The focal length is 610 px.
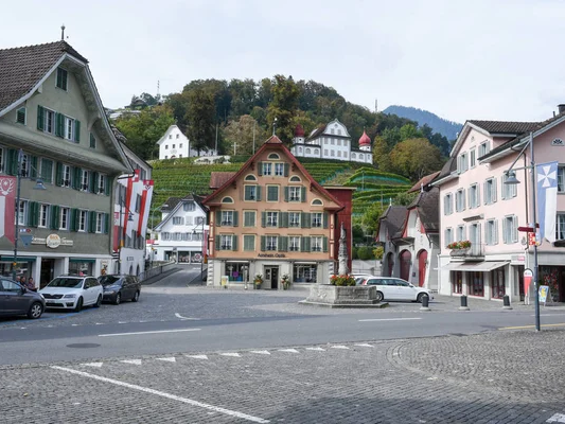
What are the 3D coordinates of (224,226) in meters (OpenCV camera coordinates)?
(-5.09, 1.25, 53.19)

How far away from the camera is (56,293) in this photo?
78.8ft

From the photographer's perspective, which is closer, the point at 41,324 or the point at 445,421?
the point at 445,421

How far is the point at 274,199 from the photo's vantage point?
5378 centimetres

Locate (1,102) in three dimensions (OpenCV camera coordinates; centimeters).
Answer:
(-1403, -548, 3030)

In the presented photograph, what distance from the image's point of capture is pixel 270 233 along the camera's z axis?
53241 mm

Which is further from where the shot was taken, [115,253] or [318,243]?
[318,243]

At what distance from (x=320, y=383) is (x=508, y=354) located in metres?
5.68

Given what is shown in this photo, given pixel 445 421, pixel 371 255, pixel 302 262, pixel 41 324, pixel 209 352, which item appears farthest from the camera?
pixel 371 255

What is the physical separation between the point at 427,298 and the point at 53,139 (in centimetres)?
2186

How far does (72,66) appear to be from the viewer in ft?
116

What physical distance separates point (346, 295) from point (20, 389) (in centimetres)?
2061

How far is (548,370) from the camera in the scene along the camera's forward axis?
453 inches

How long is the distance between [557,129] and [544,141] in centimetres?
108

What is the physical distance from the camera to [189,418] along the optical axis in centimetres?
741

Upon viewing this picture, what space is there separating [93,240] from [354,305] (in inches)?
720

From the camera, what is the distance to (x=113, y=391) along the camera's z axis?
28.8 feet

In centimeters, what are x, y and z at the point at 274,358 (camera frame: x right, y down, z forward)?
(-17, 299, 1242)

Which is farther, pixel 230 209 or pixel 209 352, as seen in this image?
pixel 230 209

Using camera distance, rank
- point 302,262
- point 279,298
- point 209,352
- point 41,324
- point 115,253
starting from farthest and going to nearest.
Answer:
point 302,262 → point 115,253 → point 279,298 → point 41,324 → point 209,352

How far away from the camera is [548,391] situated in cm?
951

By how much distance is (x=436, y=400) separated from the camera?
347 inches

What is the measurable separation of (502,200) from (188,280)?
30.8 meters
